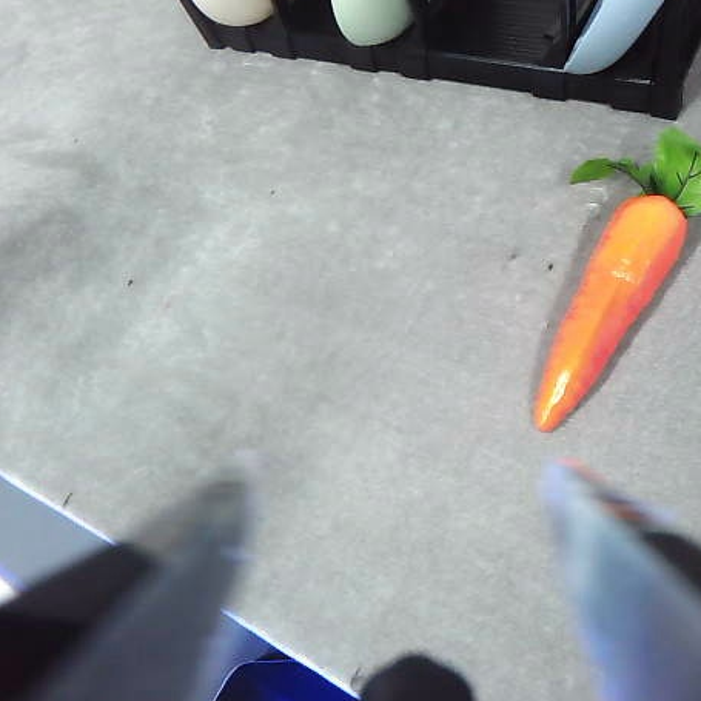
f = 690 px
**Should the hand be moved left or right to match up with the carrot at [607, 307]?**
right

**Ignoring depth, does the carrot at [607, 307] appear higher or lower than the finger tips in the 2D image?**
higher

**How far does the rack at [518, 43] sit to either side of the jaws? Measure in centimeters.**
8 cm right

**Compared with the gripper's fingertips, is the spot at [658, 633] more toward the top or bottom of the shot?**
bottom

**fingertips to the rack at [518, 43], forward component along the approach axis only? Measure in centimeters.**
approx. 42 cm

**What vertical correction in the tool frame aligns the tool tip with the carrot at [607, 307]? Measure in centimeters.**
4 cm down

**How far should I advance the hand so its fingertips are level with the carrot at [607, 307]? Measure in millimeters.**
approx. 230 mm

